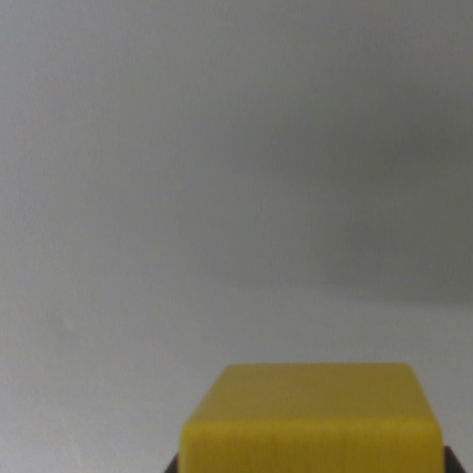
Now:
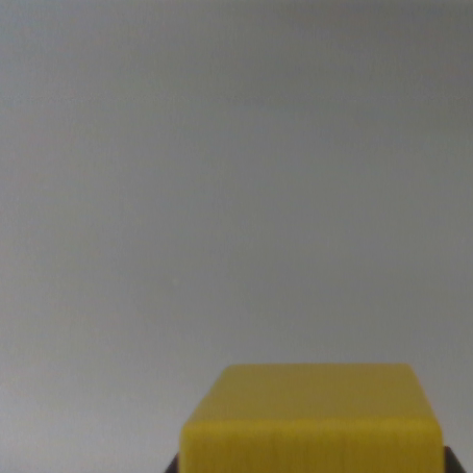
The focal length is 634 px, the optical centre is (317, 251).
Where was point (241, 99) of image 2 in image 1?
[174, 19]
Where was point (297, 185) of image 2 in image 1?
[269, 164]
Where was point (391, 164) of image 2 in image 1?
[426, 127]
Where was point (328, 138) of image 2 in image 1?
[321, 84]
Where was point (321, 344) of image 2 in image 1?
hidden
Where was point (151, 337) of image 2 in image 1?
[30, 413]
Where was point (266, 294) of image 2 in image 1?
[218, 344]
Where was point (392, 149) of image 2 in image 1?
[428, 103]
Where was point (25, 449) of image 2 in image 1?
out of view
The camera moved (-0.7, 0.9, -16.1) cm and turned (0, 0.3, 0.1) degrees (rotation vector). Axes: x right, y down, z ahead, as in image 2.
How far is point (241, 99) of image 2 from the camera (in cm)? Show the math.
Same point in image 1: (174, 19)
Lens distortion: small
Corrected for the turn = (174, 19) rotated by (0, -0.3, -0.1) degrees = (170, 19)
Shift in y = 19 − 99 = -80 px
Pixels from centre = 19 − 251 = -232 px
Depth = (focal length × move down − pixels from centre × move ahead) ÷ shift = (634 × 0.9 − (-232) × (-16.1)) ÷ (-80) = (570.6 − 3735.2) ÷ (-80) = -3164.6 ÷ (-80) = 39.6 cm
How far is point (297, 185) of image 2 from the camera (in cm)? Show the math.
Same point in image 1: (269, 164)
Lens distortion: small
Corrected for the turn = (269, 164) rotated by (0, -0.3, -0.1) degrees = (266, 164)
Shift in x = 266 − 297 = -31 px
Pixels from centre = 266 − 317 = -51 px
Depth = (focal length × move right − pixels from centre × move ahead) ÷ shift = (634 × (-0.7) − (-51) × (-16.1)) ÷ (-31) = (-443.8 − 821.1) ÷ (-31) = -1264.9 ÷ (-31) = 40.8 cm
